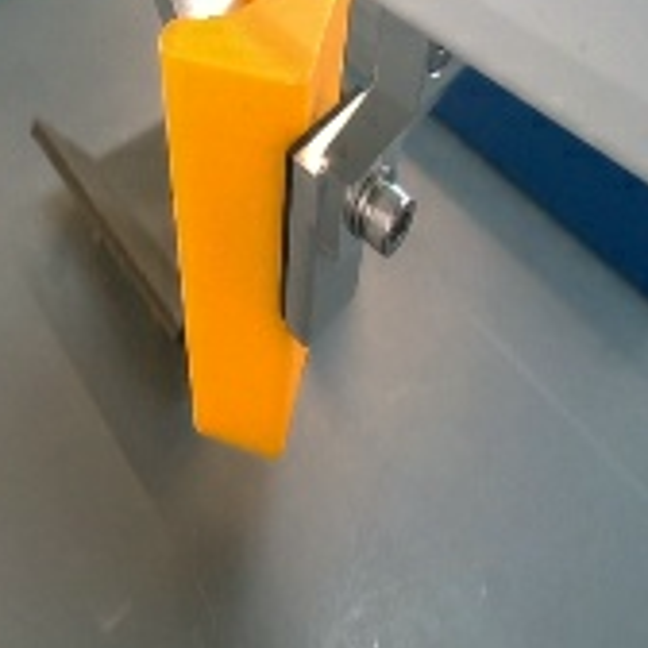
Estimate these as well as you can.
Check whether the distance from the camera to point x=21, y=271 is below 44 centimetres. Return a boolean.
True

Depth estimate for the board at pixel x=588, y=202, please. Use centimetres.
31.6 centimetres.

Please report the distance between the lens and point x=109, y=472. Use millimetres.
227 millimetres.

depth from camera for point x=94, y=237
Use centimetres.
28.6 centimetres.

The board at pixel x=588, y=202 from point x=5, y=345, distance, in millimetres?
280 millimetres.

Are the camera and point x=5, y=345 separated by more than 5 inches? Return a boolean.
True

